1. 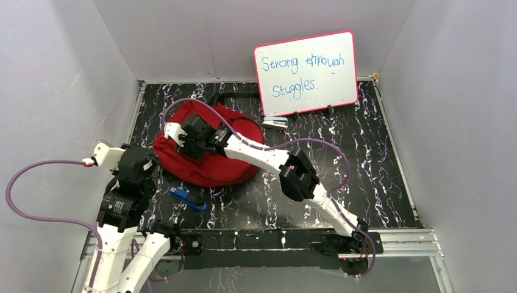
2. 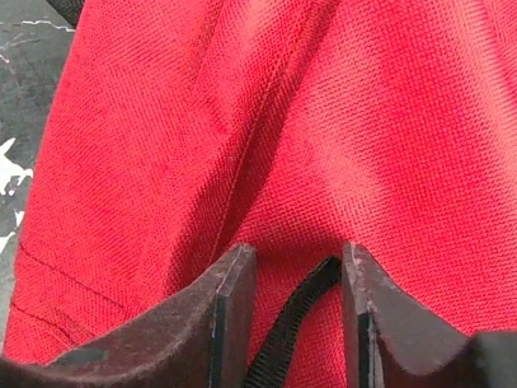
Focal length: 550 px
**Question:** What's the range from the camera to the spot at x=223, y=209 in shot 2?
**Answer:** 15.2 cm.

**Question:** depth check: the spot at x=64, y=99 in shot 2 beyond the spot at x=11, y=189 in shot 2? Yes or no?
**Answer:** No.

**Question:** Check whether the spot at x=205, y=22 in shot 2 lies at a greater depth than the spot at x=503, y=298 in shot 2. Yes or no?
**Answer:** Yes.

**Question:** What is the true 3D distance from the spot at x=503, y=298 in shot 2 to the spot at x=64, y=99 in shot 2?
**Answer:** 14.0 cm.

